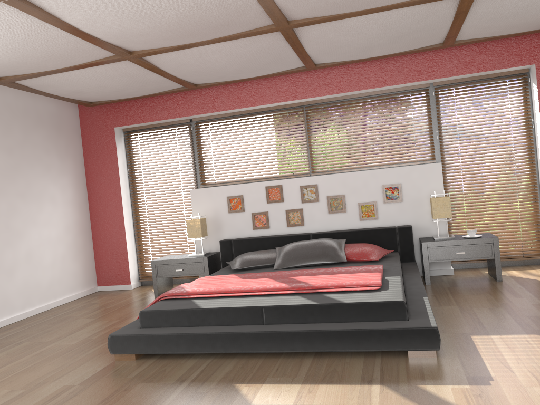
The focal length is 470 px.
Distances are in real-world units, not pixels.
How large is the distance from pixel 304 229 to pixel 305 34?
7.26ft

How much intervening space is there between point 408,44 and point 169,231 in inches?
143

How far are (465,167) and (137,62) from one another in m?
3.60

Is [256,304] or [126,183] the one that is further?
[126,183]

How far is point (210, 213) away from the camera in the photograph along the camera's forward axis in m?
5.64

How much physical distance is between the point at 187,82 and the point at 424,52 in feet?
8.53

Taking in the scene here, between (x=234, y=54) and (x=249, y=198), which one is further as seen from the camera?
(x=249, y=198)

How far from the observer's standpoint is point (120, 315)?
4649 mm

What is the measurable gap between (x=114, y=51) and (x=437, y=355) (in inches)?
132

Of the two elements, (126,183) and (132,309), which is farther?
(126,183)

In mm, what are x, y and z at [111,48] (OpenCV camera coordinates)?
(-1292, -1258, 3814)

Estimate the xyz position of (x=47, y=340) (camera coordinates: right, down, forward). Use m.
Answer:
(-1.88, 1.17, 3.96)

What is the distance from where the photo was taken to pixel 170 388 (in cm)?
267

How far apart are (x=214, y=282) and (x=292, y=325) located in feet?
3.55

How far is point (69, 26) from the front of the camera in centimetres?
328

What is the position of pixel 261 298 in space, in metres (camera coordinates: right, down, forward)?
(-0.06, 0.69, 3.36)

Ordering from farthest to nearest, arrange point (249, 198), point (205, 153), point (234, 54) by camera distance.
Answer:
point (205, 153), point (249, 198), point (234, 54)

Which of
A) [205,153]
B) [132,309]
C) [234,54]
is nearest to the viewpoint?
[234,54]

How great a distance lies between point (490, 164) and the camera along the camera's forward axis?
511 centimetres

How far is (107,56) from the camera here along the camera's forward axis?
408 centimetres

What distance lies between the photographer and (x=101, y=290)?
6.15 meters

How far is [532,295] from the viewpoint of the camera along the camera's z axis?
12.7 ft

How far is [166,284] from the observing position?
18.3 feet
